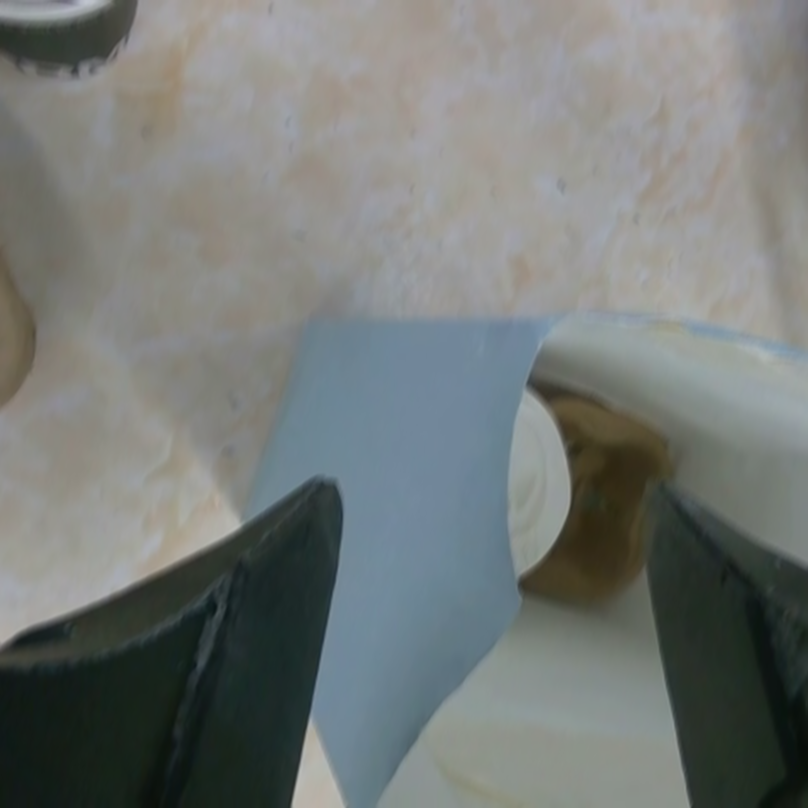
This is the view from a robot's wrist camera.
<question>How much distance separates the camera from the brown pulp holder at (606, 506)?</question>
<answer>Along the camera's viewing axis, the brown pulp holder at (606, 506) is 40.4 cm out.</answer>
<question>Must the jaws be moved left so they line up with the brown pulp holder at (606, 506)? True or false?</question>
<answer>False</answer>
